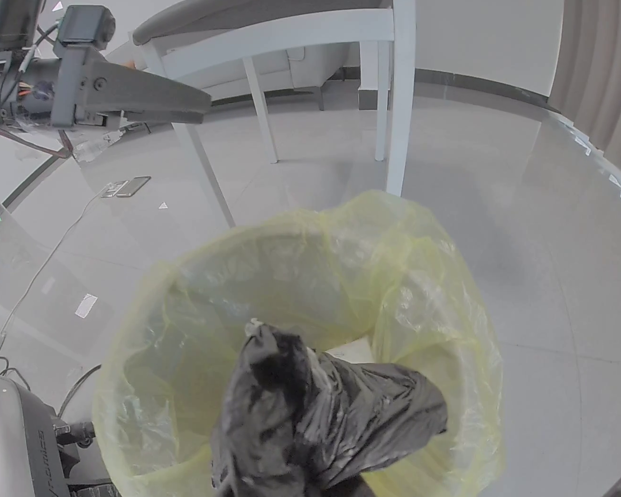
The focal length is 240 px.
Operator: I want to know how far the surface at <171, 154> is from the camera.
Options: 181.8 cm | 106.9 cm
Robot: 106.9 cm
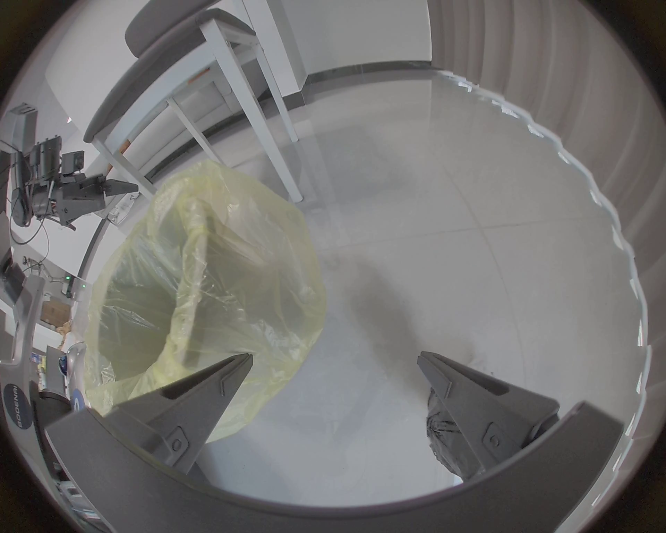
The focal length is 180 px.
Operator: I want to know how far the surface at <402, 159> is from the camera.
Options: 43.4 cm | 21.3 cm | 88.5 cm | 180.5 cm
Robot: 43.4 cm
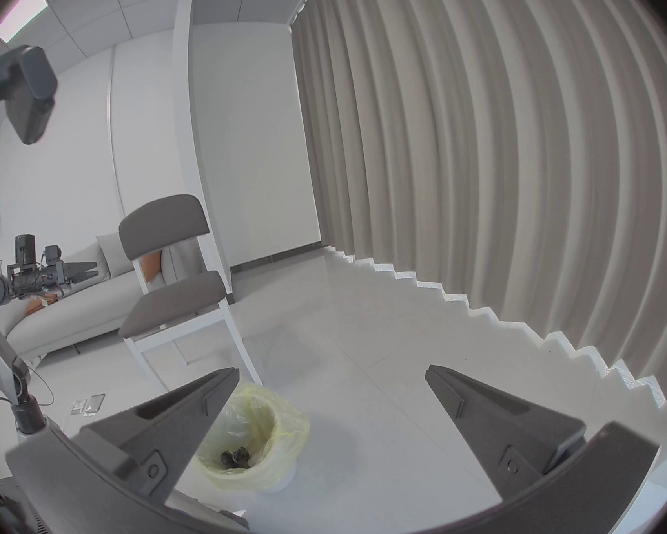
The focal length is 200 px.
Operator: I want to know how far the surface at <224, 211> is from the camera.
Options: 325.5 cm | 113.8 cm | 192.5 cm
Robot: 192.5 cm
